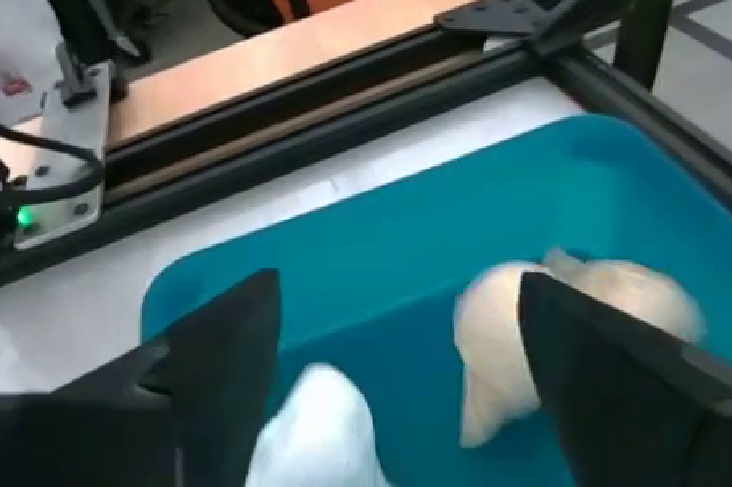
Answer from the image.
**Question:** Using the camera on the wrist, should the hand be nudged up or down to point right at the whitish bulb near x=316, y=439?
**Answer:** Down.

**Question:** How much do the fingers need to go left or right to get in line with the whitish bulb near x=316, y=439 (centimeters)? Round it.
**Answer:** Left: 2 cm.

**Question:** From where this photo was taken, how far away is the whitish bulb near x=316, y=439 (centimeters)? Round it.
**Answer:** 16 cm.

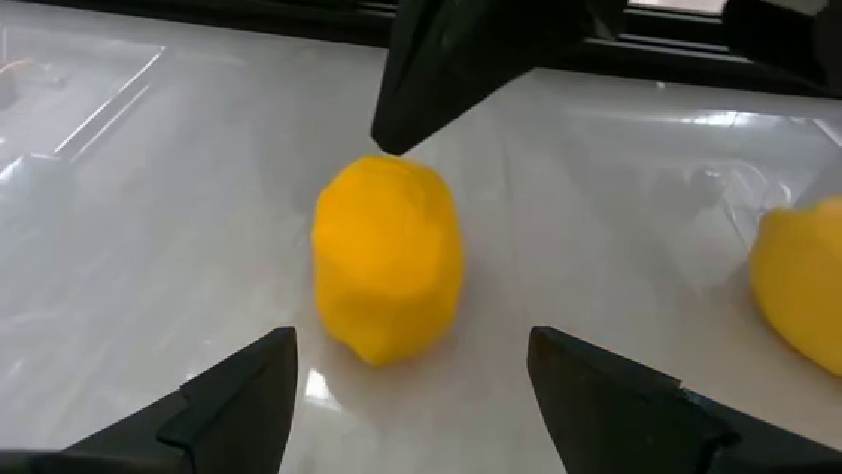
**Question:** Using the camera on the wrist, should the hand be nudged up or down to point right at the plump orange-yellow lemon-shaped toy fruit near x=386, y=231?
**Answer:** Up.

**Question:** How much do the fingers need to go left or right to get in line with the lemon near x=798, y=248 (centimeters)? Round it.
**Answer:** Right: 13 cm.

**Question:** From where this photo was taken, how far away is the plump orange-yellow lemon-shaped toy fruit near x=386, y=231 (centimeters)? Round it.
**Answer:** 13 cm.

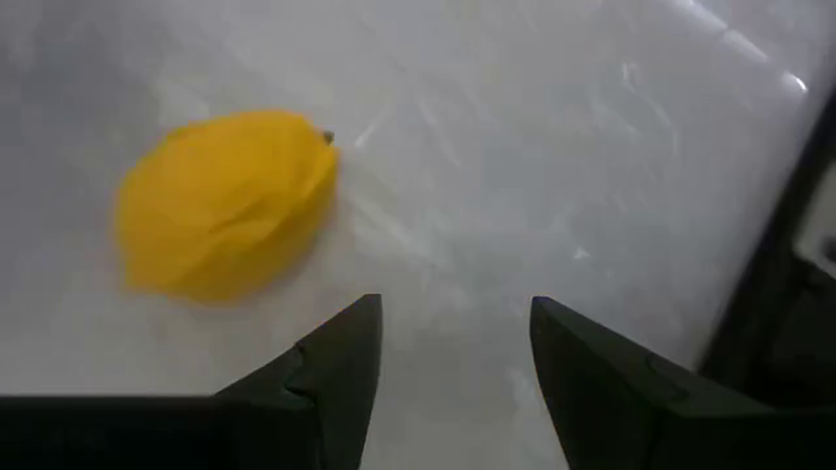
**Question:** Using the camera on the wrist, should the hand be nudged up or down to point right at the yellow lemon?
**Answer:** Up.

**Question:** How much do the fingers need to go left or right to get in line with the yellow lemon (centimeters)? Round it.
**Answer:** Left: 6 cm.

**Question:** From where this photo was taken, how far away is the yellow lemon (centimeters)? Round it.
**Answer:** 11 cm.

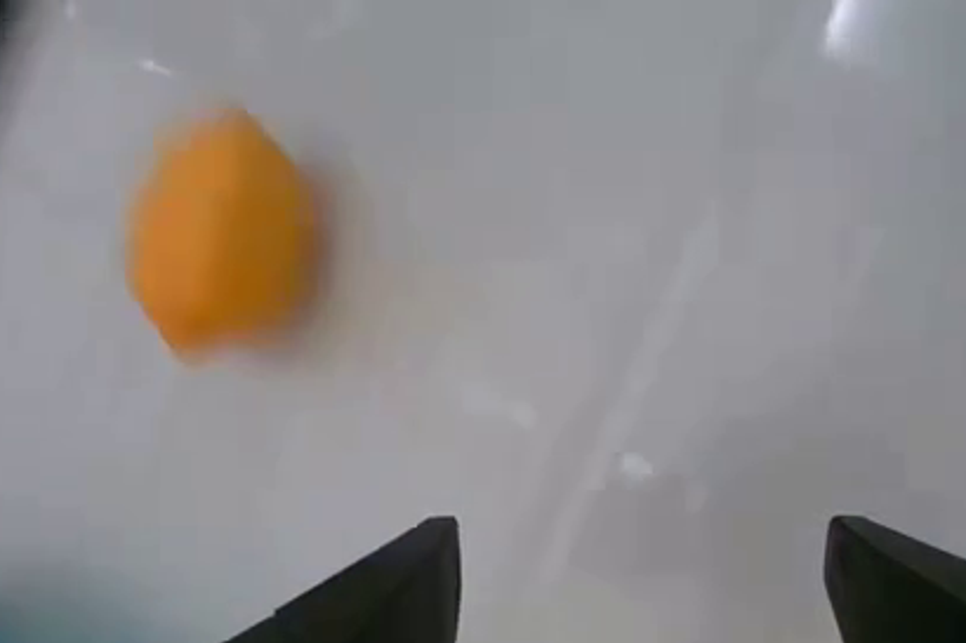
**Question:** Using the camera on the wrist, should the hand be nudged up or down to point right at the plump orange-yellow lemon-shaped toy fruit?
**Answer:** Up.

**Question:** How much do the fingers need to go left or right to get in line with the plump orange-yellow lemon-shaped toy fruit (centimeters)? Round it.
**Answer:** Left: 11 cm.

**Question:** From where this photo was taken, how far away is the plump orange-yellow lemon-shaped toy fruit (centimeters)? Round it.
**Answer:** 22 cm.

